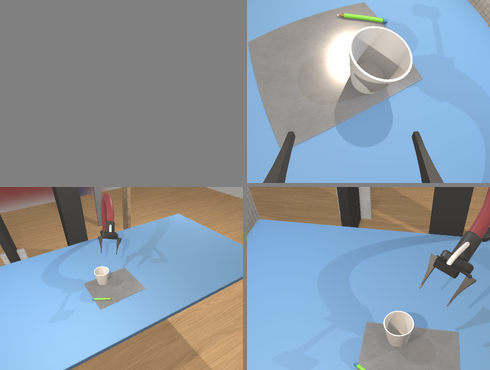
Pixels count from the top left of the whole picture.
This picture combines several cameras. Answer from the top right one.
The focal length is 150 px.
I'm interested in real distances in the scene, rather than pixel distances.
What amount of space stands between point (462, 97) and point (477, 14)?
52.4 cm

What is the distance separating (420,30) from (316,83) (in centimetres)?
28.3

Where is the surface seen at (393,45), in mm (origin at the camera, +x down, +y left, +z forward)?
(-70, -39, 226)

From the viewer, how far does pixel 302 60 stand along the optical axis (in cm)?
25.1

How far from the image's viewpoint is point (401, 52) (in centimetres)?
22.1

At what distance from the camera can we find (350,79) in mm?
261

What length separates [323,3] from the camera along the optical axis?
1.035 feet

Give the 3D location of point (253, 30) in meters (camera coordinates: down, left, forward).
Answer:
(-0.139, 0.247, 0.250)

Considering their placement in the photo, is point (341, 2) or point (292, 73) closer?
point (292, 73)

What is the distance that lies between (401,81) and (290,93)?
0.198 metres

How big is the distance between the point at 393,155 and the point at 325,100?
5.70 inches

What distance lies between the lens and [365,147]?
0.230 meters

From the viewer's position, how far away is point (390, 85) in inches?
10.86

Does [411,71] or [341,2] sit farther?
[341,2]

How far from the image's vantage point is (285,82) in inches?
9.09

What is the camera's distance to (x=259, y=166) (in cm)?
17.6

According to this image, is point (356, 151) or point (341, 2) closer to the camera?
point (356, 151)
